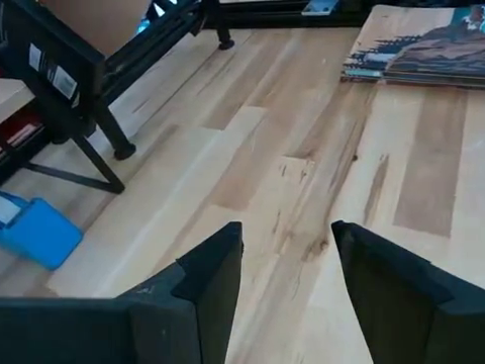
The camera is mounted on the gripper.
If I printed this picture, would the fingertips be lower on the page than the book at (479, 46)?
yes
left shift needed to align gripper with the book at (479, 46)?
no
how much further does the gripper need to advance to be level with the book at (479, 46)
308 mm
